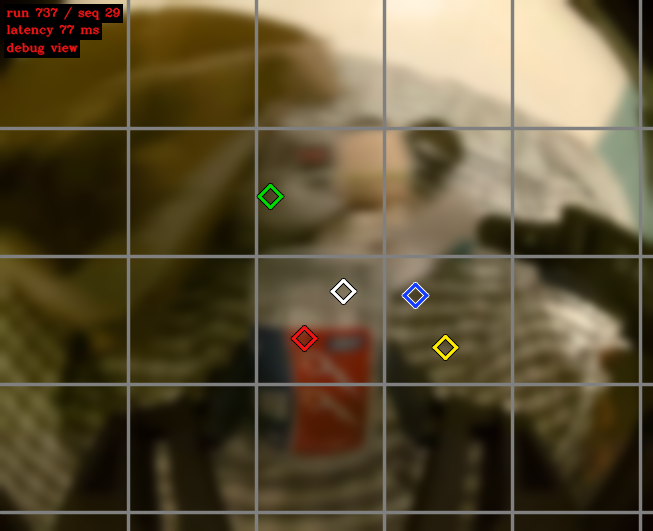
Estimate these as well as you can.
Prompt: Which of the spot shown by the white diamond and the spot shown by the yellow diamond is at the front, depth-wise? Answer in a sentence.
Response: Comparing how far the spot shown by the white diamond and the spot shown by the yellow diamond are from the camera, the nearer is the spot shown by the white diamond.

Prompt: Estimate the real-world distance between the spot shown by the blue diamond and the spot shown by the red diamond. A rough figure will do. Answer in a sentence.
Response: The segment joining the spot shown by the blue diamond and the spot shown by the red diamond has a length of 0.11 meters.

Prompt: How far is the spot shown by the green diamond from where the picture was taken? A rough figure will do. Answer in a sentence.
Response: Looking through the camera, the spot shown by the green diamond is about 0.14 meters away.

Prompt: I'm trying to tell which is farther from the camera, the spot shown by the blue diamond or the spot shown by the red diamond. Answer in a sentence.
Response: Out of the spot shown by the blue diamond and the spot shown by the red diamond, the one further from the camera is the spot shown by the blue diamond.

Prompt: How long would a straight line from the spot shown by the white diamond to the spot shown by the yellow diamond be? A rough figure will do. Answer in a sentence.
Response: The Euclidean distance from the spot shown by the white diamond to the spot shown by the yellow diamond measures 0.11 meters.

